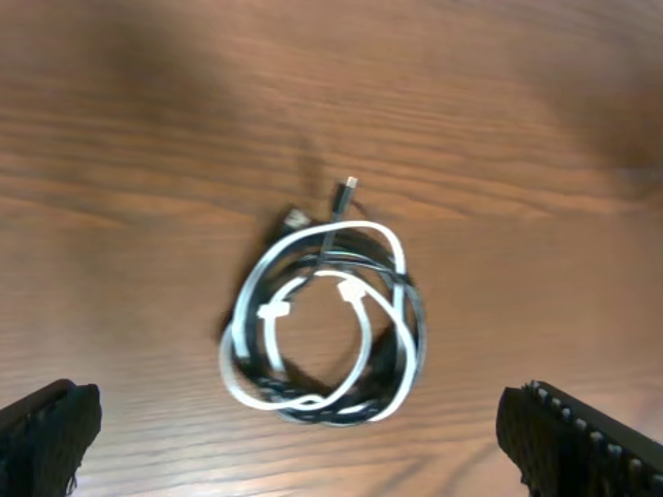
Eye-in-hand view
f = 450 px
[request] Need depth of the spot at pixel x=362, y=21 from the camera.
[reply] 0.365 meters
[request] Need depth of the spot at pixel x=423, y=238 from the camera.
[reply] 0.362 meters
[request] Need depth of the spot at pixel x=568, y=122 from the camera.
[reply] 0.456 meters
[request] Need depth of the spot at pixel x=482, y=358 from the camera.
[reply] 0.373 meters
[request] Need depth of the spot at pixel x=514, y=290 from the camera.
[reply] 0.397 meters
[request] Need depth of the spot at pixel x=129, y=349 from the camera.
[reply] 0.260 meters
